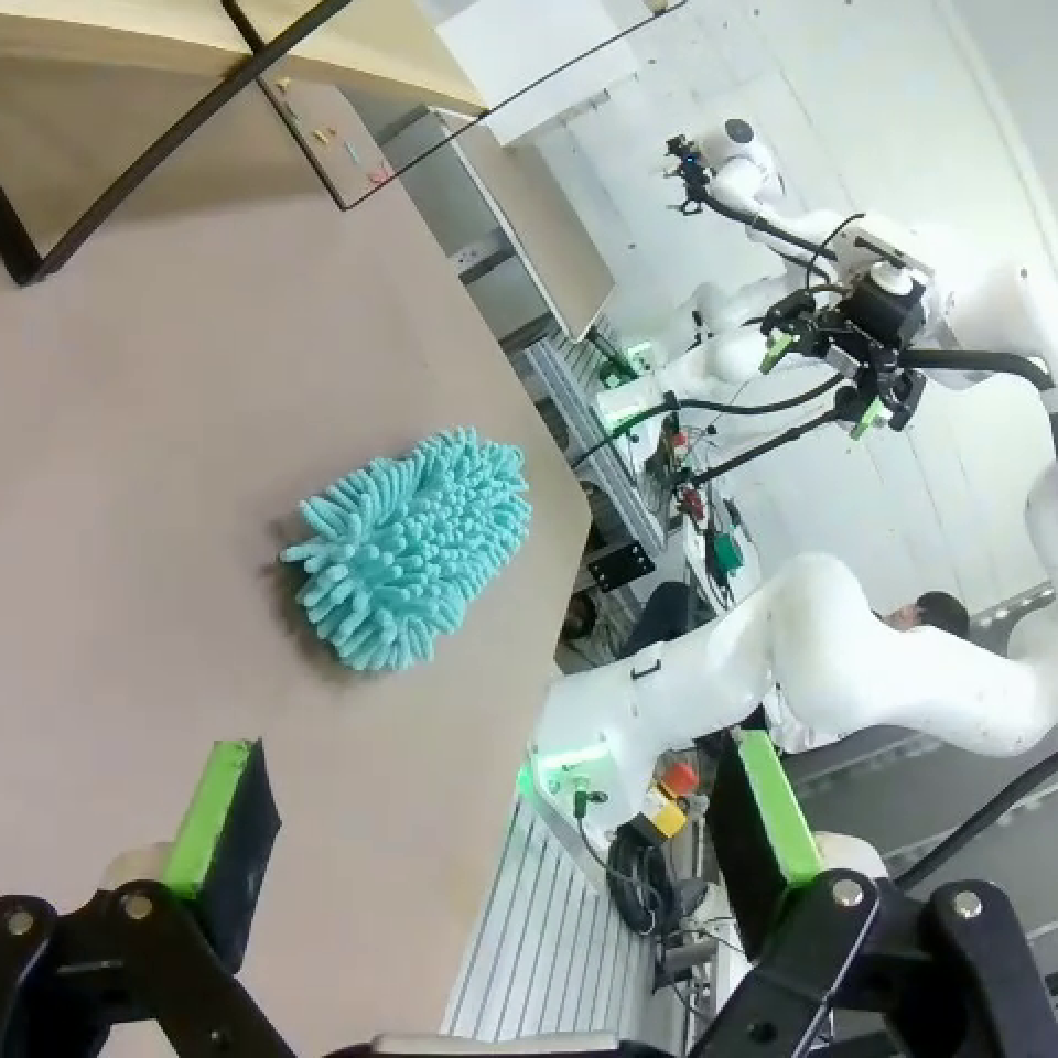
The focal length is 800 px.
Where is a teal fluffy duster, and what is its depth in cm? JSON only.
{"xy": [419, 530], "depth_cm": 46.0}
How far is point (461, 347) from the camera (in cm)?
79.3
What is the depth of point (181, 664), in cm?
33.3
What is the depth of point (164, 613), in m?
0.337
